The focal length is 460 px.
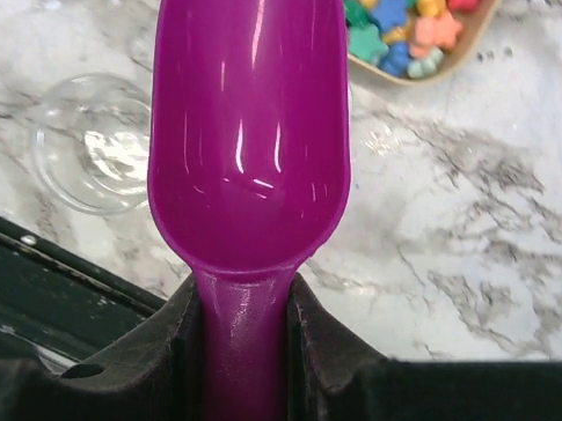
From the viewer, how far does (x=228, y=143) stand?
147 millimetres

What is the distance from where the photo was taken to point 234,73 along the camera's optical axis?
148 millimetres

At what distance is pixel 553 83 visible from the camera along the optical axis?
316mm

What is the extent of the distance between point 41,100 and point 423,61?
259 mm

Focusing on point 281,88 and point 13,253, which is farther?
point 13,253

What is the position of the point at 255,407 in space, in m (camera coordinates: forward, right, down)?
(0.108, -0.006, 0.048)

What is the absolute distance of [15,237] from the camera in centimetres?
33.5

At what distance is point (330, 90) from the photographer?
0.139m

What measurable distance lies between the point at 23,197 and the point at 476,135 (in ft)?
1.079

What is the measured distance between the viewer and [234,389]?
0.109 m

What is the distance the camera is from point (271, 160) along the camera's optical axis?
0.146 metres

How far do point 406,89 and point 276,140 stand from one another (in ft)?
0.655

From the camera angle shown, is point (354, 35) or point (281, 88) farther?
point (354, 35)

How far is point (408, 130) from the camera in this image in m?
0.321

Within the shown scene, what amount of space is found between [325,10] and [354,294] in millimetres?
241

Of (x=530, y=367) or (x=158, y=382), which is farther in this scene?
(x=158, y=382)

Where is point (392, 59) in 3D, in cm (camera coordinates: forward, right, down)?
(28.8, 7.0, -9.5)
